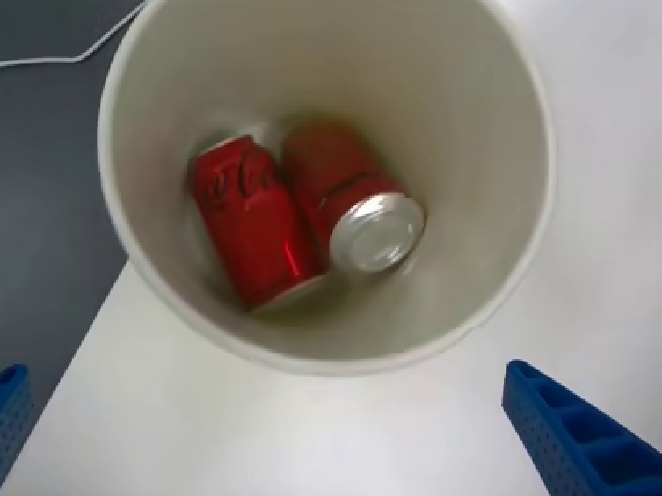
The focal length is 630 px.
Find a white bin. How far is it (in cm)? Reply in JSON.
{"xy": [339, 39], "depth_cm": 36.7}
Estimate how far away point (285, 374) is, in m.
0.49
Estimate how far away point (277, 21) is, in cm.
34.9
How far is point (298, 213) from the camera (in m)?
0.41
